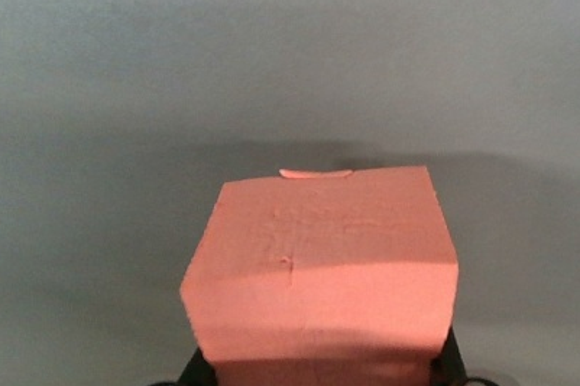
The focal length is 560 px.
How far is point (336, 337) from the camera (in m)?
0.123
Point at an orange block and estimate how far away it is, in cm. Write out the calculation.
Location: (318, 291)
Edge pixels: (194, 330), (450, 320)
Size in the image = √((450 - 194)² + (330 - 320)²) = 256 px
Real size ≈ 5.6 cm
Depth = focal length × real size / size in the image = 560 × 5.6 / 256 = 12.2 cm
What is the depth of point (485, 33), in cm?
20.4
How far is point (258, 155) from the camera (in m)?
0.229
